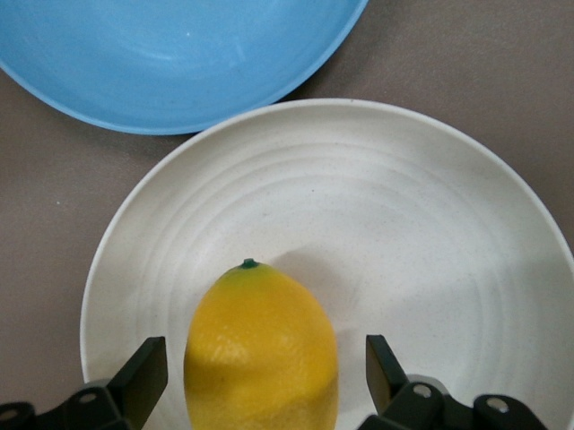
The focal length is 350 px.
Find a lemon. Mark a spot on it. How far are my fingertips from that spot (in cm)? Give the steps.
Where the fingertips would meet: pixel (266, 342), depth: about 16.4 cm
Lemon: pixel (262, 366), depth: about 12.2 cm
Forward = object depth - fingertip depth = 12.2 - 16.4 = -4.2 cm
Right of the fingertips: about 0.1 cm
Down from the fingertips: about -0.7 cm
Distance = sqrt(forward^2 + right^2 + down^2) = sqrt((-4.2)^2 + 0.1^2 + (-0.7)^2) = 4.3 cm
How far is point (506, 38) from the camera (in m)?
0.16
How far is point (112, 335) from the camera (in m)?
0.17
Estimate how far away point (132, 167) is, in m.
0.18
